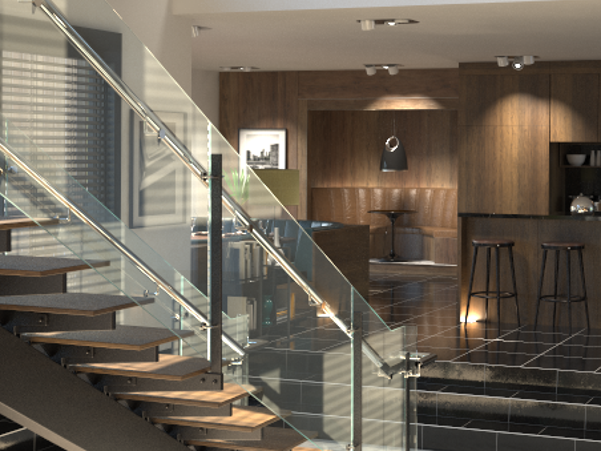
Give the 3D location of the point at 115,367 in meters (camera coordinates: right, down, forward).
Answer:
(-0.78, 0.61, 5.23)

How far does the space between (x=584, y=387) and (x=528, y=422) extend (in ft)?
1.62

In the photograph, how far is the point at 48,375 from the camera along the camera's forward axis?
16.7 feet

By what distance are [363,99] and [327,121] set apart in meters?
1.04

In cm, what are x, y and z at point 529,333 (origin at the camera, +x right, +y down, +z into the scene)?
(203, 96, 1038)

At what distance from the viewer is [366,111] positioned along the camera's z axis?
16801 mm

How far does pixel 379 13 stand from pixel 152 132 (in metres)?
4.86

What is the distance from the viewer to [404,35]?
35.9 feet

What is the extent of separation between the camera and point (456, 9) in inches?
350

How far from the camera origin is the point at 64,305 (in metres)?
4.64

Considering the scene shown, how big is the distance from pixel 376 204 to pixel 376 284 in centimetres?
259

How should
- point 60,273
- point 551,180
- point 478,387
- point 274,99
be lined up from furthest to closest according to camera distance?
point 274,99, point 551,180, point 478,387, point 60,273

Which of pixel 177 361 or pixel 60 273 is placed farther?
pixel 177 361

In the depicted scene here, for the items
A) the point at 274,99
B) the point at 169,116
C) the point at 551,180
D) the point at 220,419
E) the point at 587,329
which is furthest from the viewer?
the point at 274,99

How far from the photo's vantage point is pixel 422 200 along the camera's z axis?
1655 centimetres

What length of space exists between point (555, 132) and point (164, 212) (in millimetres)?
9490

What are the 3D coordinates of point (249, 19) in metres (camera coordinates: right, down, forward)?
(-0.42, -1.72, 9.88)

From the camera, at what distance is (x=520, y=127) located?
13.8 metres

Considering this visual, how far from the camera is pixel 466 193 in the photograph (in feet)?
46.5

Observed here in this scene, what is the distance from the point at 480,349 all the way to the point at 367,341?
10.2 ft

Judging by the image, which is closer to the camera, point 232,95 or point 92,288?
point 92,288

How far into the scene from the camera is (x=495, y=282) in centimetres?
1105

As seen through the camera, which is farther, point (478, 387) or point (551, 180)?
point (551, 180)
